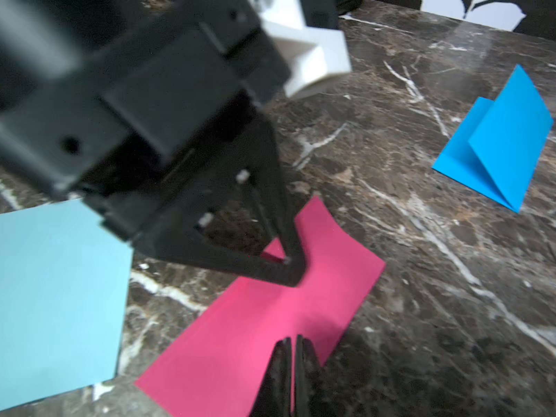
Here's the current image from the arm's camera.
How long would a straight line from the spot at (x=448, y=145) to the pink paper seen at (x=248, y=325) be?
A) 19.9 centimeters B) 35.5 centimeters C) 11.2 centimeters
A) 19.9 centimeters
Estimate how far from the lens the pink paper seen at (x=248, y=325) is.
A) 11.7 centimeters B) 5.4 centimeters
A) 11.7 centimeters
What's the straight distance from the spot at (x=217, y=387) over to the spot at (x=350, y=227)?
A) 11.0 centimeters B) 5.6 centimeters
A) 11.0 centimeters
Roughly how far is the spot at (x=380, y=140) from the spot at (x=406, y=395) in the actual scene?
A) 11.5 centimeters B) 16.7 centimeters
B) 16.7 centimeters
How much more distant than the spot at (x=160, y=397) is the spot at (x=350, y=227)?
A) 1.9 centimeters B) 4.8 centimeters C) 3.1 centimeters
B) 4.8 centimeters
I'd like the distance from the camera to the spot at (x=380, y=140).
A) 41.3 centimeters B) 9.4 centimeters C) 86.7 centimeters D) 19.7 centimeters
D) 19.7 centimeters
Does the spot at (x=528, y=375) fall at a range of less than 7 centimeters from the camera?
A) Yes B) No
B) No
From the camera, how far is the spot at (x=448, y=145)?
A) 9.5 centimeters B) 18.7 centimeters
B) 18.7 centimeters
